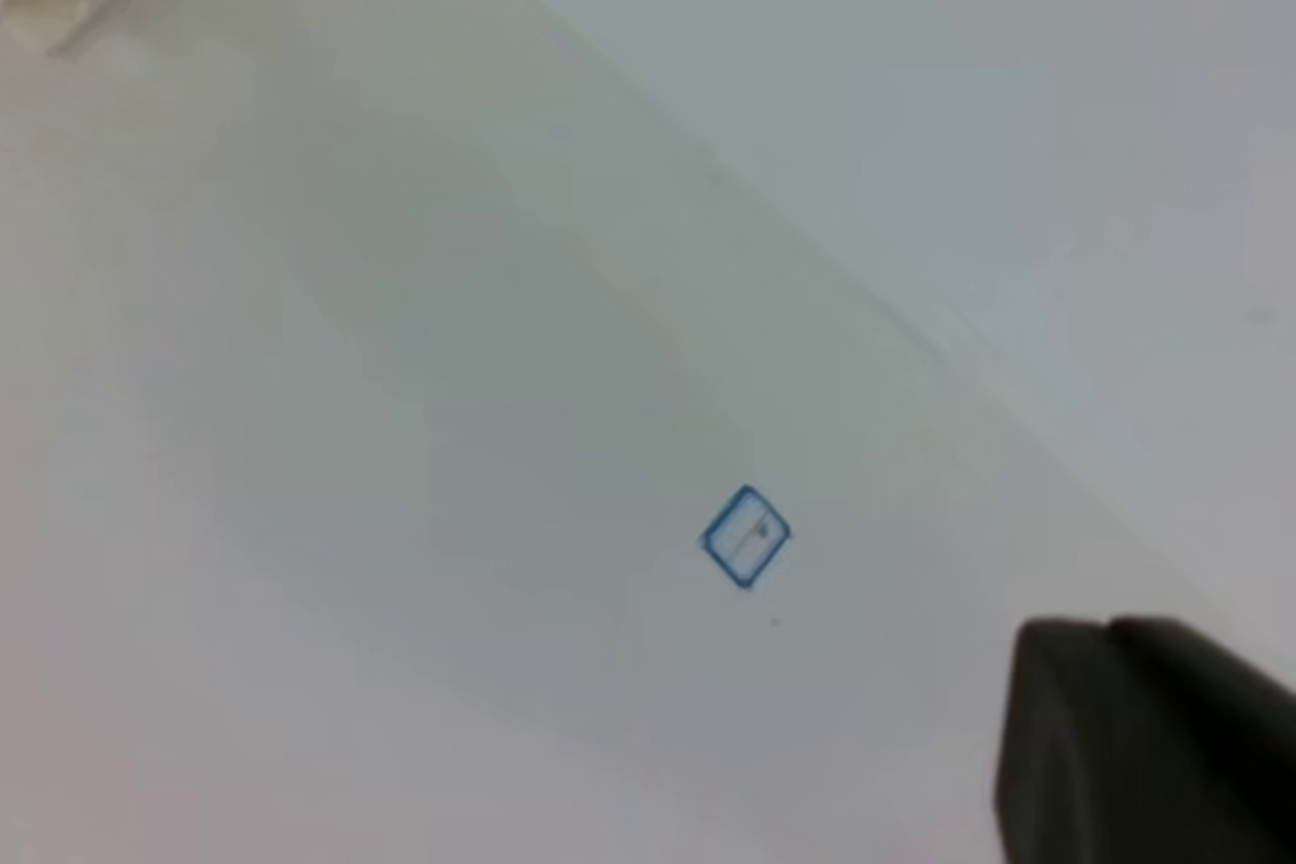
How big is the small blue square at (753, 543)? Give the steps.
True size ≈ 2.6 cm
Edge pixels: (720, 516), (773, 559)
Size in pixels = √((773 − 720)² + (559 − 516)²) = 68 px
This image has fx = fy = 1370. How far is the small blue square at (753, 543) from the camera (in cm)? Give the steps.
Distance = focal length × true size ÷ size in pixels = 1370 × 2.6 ÷ 68 = 52.4 cm
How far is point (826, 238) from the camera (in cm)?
60.3
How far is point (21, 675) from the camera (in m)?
0.356
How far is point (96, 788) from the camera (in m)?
0.354
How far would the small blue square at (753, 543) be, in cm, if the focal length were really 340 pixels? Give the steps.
Distance = focal length × true size ÷ size in pixels = 340 × 2.6 ÷ 68 = 13.0 cm
